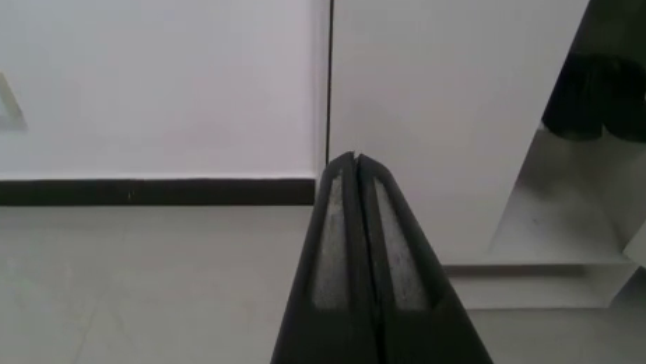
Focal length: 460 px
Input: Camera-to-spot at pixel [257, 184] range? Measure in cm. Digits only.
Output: 103.5
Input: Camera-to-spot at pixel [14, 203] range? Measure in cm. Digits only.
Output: 104.7
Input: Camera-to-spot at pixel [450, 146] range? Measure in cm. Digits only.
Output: 61.4
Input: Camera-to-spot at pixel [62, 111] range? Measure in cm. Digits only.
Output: 90.8
